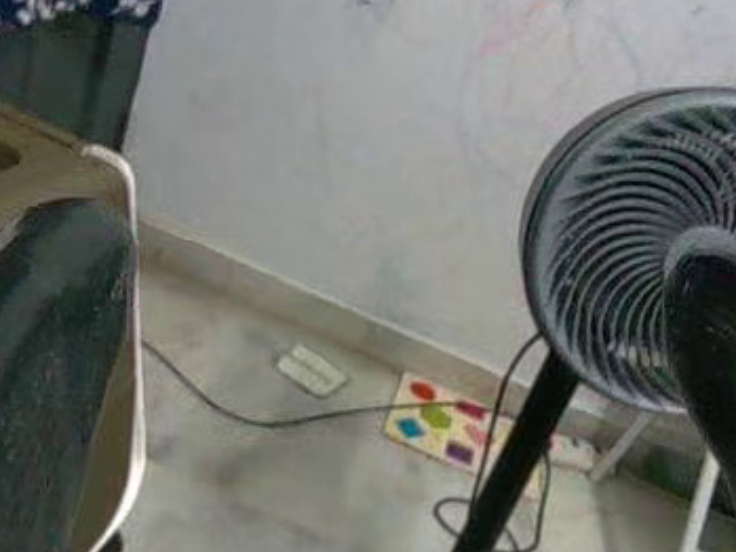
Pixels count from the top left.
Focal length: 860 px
Question: How far into the scene is the point at (x=235, y=534), counting from the camera?
Answer: about 47.8 inches

Question: How far into the scene is the point at (x=627, y=428), counting from the camera?
Answer: about 61.9 inches

Question: How far into the scene is the point at (x=104, y=373), counting from the camera?
Answer: about 3.7 inches

Question: How far into the scene is the point at (x=5, y=390), counting from the camera?
Answer: about 2.5 inches

Question: How far into the scene is the point at (x=610, y=167), counting from the camera?
Answer: about 25.9 inches

